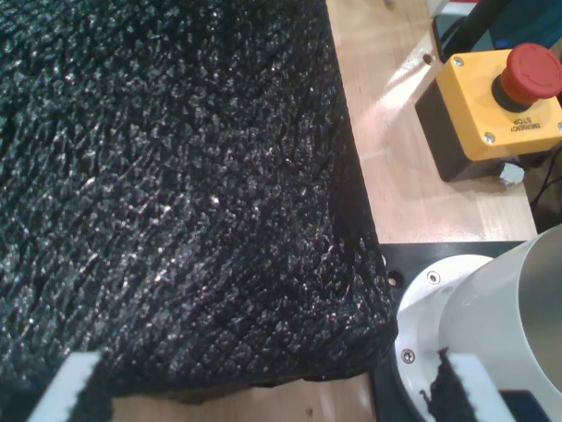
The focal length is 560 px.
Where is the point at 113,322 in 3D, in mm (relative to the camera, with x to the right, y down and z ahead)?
(-67, 44, 226)

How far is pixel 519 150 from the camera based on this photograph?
1.213 ft

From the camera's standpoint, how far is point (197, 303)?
235 millimetres

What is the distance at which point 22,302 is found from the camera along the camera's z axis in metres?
0.223

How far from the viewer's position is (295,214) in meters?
0.263

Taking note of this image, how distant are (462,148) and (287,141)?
146 mm

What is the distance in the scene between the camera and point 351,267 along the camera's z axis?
26.0 centimetres

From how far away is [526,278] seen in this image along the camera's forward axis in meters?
0.250

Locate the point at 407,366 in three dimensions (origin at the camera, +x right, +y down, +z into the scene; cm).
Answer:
(7.4, 9.2, 33.2)

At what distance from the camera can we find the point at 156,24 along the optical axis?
29.8 cm

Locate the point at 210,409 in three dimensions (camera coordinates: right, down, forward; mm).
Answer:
(-39, 110, 314)

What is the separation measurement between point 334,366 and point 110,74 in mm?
173

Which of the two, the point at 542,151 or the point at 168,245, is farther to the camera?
the point at 542,151

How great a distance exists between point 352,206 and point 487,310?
0.271 feet

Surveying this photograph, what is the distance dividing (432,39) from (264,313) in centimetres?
30.1

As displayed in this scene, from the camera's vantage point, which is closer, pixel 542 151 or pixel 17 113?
pixel 17 113

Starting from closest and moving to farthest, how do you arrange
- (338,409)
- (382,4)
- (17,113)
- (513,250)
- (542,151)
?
(17,113)
(513,250)
(338,409)
(542,151)
(382,4)

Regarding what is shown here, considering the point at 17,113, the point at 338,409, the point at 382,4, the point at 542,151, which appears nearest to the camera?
the point at 17,113

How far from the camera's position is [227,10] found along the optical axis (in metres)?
0.315

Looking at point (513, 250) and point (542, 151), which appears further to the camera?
point (542, 151)

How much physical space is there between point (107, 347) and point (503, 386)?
18.4 centimetres

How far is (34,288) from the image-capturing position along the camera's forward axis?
226 mm

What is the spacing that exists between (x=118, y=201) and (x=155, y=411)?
12.7 cm
